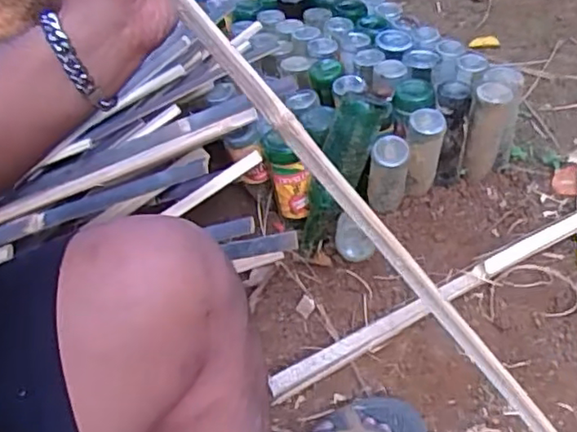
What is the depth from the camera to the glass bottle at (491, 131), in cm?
104.6
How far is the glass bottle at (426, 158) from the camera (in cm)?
99.5
